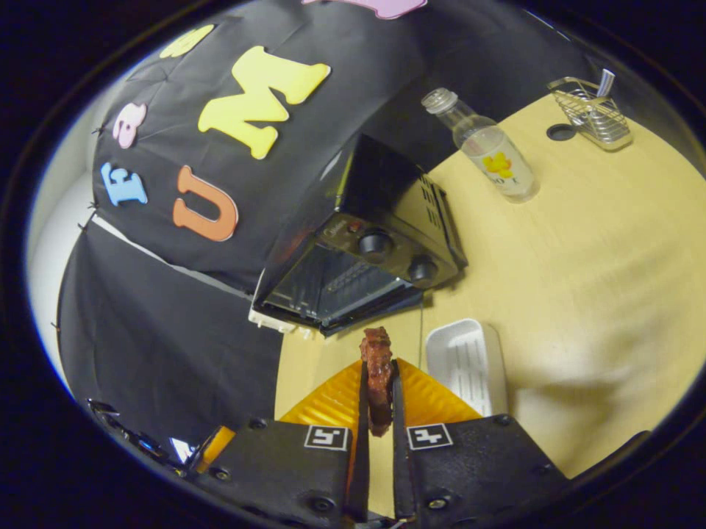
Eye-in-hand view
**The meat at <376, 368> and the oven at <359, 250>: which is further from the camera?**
The oven is more distant.

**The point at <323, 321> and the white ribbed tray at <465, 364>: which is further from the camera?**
The point at <323, 321> is more distant.

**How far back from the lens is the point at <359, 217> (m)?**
About 0.204 m from the camera.

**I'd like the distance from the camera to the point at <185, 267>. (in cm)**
Roughly 109.1 cm from the viewpoint.

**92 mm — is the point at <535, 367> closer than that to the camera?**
No.

